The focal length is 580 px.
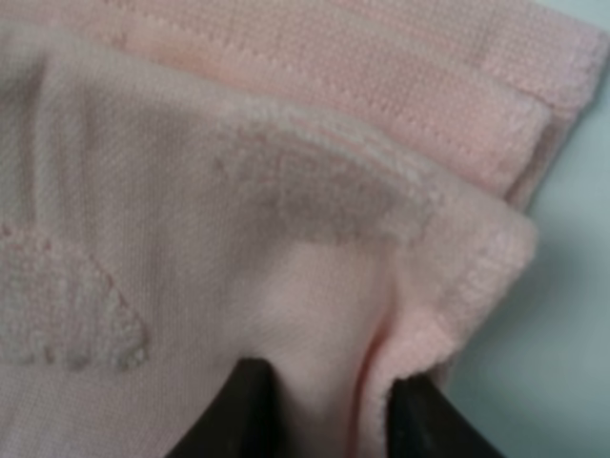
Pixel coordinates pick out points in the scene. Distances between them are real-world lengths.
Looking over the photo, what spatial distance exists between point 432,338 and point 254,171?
0.148ft

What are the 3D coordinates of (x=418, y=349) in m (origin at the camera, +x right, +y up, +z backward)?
(0.021, -0.022, -0.108)

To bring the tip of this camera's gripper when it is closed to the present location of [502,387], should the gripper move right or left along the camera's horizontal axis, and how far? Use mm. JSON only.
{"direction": "right", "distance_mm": 39}

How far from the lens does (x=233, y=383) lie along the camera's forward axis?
10.4 cm

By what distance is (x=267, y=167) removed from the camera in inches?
4.24

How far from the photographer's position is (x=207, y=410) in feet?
0.313

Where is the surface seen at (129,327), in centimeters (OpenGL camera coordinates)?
(-3.7, -2.0, -12.3)

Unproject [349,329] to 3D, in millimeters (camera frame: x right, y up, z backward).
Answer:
(8, -19, -114)

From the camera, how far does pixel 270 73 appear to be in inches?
4.58

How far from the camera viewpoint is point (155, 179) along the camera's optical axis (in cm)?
11.4

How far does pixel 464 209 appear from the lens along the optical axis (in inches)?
4.02

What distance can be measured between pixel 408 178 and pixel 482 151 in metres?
0.019

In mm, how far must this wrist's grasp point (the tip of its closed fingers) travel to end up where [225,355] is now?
20

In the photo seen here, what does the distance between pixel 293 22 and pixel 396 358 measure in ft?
0.222

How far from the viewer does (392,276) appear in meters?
0.114

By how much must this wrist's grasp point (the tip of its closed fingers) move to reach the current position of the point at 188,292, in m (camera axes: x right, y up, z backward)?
(-0.027, 0.017, -0.001)

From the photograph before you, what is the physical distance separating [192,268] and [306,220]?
26 millimetres

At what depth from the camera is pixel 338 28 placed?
11.3cm

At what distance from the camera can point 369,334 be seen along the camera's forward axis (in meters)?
0.114

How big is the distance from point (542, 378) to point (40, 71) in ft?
0.387
